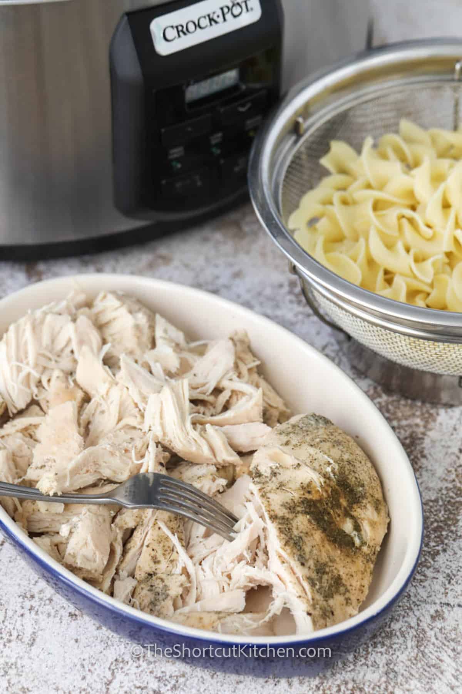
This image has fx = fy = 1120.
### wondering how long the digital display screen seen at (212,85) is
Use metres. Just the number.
0.043

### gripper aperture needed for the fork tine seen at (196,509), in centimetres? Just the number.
0.5

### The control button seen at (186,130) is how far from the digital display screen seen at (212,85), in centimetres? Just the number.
3.8

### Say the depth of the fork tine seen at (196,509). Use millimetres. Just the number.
671

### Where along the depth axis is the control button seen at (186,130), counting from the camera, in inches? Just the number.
32.6

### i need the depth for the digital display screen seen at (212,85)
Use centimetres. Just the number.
82.7

